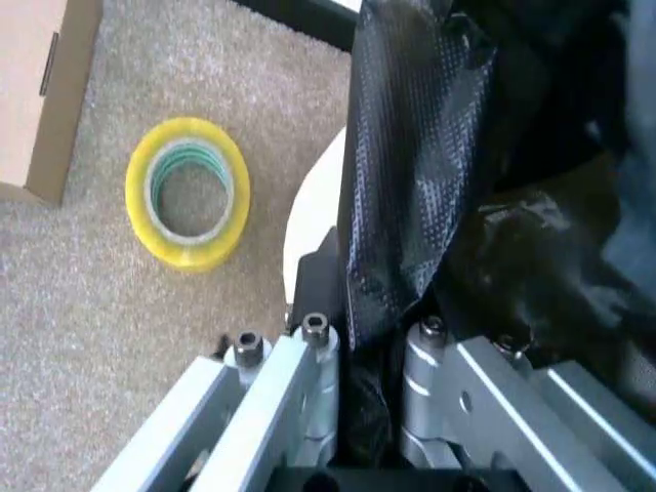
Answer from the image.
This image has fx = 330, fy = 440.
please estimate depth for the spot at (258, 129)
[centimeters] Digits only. 42.7
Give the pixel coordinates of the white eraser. white eraser not visible
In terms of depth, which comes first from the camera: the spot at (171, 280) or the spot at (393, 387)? spot at (393, 387)
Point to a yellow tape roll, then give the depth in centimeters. (188, 193), 38.9 centimeters
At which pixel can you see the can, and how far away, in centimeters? no can visible
